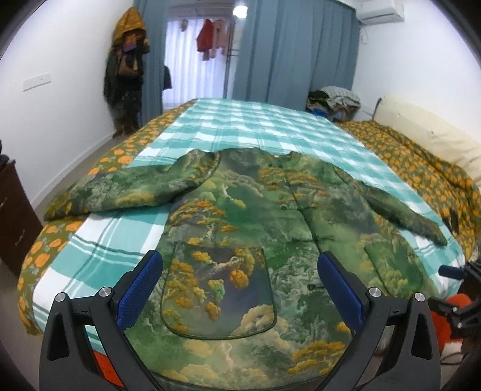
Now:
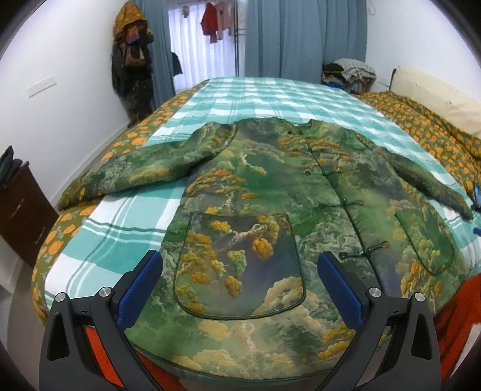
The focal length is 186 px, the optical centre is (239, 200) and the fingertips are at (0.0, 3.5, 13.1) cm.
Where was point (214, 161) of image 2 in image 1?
[197, 191]
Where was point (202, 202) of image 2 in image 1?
[185, 232]
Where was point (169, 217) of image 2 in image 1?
[153, 243]
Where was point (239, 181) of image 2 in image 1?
[219, 213]
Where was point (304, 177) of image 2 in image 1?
[280, 212]
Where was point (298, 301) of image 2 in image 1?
[270, 326]
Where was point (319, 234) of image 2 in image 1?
[290, 267]
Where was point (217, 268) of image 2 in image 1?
[198, 295]
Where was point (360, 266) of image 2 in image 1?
[327, 296]
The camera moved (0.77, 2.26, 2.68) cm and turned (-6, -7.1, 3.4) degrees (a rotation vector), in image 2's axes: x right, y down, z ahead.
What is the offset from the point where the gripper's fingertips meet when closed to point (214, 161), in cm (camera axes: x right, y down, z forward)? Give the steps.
In image 1: (197, 191)
Lens distortion: too large to triangulate
Estimated depth ≈ 37.0 cm
Right of the camera ≈ -5.0 cm
Down from the camera ≈ -8.0 cm
Offset = (right, down, depth) − fingertips = (-5.0, -8.0, 37.0) − (0.0, 3.5, 13.1) = (-5.0, -11.5, 23.9) cm
Would closing now pinch that exact spot? no
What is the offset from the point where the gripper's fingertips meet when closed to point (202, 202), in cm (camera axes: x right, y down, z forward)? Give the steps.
In image 1: (185, 232)
Lens distortion: too large to triangulate
Estimated depth ≈ 28.4 cm
Right of the camera = (x − centre x) × depth / focal length = (202 − 239) × 28.4 / 186 = -5.6 cm
Down from the camera = (y − centre y) × depth / focal length = (202 − 200) × 28.4 / 186 = 0.3 cm
Offset = (right, down, depth) − fingertips = (-5.6, 0.3, 28.4) − (0.0, 3.5, 13.1) = (-5.6, -3.2, 15.3) cm
Would closing now pinch that exact spot? no
